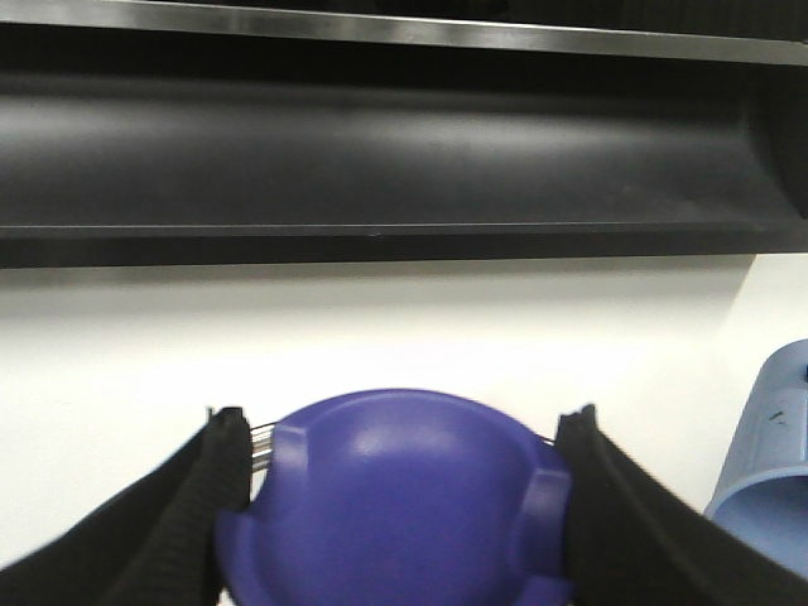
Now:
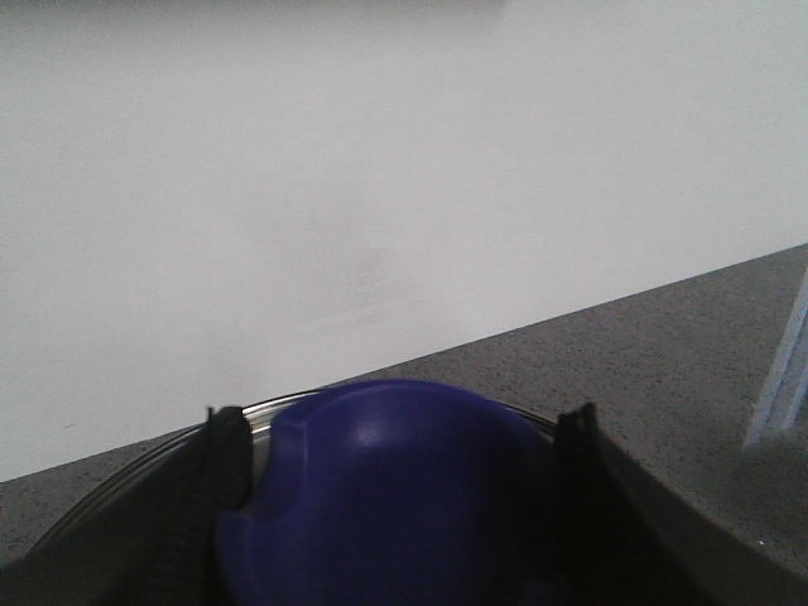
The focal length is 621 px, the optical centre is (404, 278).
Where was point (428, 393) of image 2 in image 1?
moved
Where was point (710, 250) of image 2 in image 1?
out of view
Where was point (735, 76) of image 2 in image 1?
out of view
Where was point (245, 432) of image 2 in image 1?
on the gripper
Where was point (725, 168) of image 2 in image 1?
out of view
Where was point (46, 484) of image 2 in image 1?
out of view
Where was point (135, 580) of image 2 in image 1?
on the gripper
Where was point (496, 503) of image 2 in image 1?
moved
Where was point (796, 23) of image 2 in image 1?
out of view
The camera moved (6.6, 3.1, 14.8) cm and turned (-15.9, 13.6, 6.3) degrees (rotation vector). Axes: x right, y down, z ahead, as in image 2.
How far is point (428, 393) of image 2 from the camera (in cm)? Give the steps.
Same point in image 1: it moved, so can't triangulate
Depth by eye ≈ 12.6 cm
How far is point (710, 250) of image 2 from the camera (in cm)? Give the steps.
Same point in image 1: out of view, so can't triangulate
Depth by eye ≈ 54.9 cm
